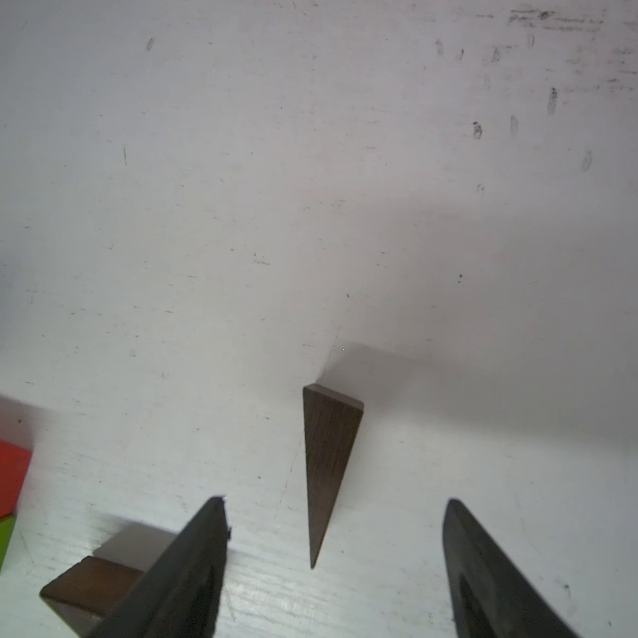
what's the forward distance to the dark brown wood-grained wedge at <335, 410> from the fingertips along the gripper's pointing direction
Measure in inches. 2.0
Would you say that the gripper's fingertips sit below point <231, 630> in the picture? no
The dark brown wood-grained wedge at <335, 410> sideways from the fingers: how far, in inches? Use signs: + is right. +0.1
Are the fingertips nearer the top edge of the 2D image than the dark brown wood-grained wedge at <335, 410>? no
